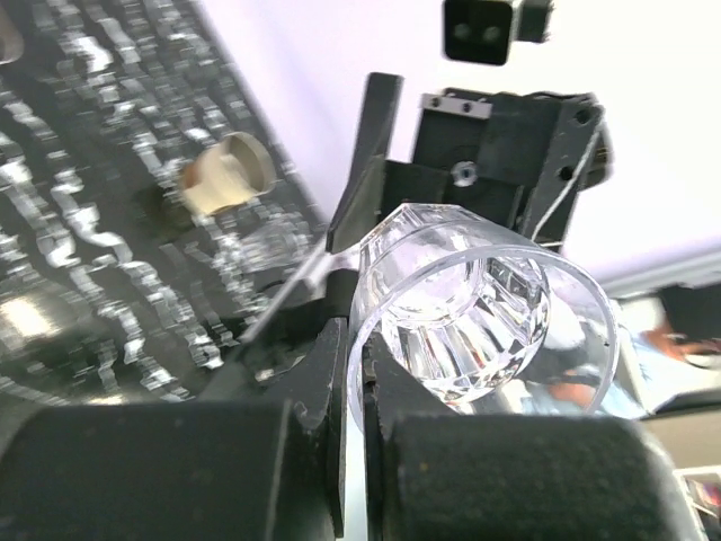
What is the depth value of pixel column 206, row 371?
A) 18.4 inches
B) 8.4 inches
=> A
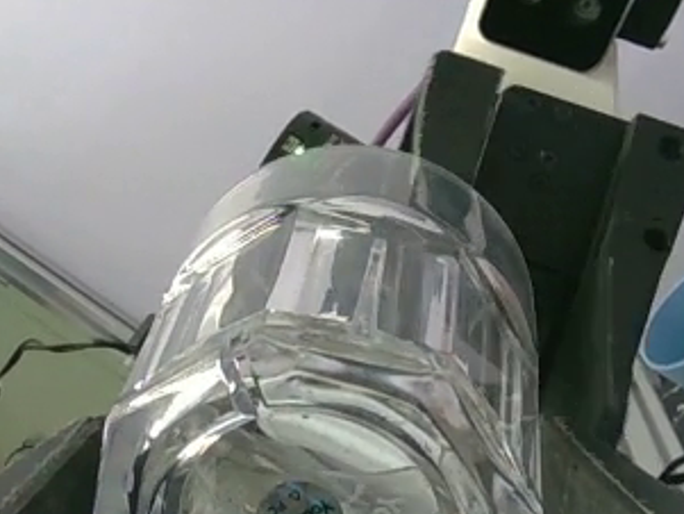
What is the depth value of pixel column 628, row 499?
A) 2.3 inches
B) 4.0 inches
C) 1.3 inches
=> B
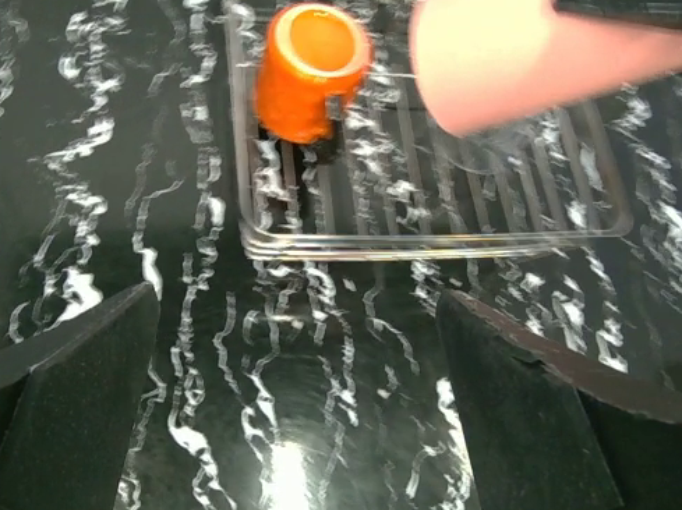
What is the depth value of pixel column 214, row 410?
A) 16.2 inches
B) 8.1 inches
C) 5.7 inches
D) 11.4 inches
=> A
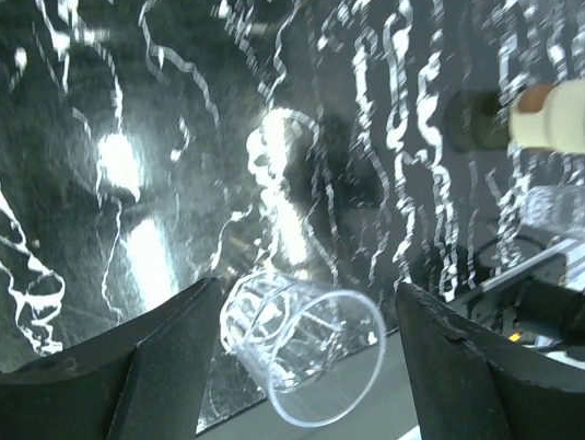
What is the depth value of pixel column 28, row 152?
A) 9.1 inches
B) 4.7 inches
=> A
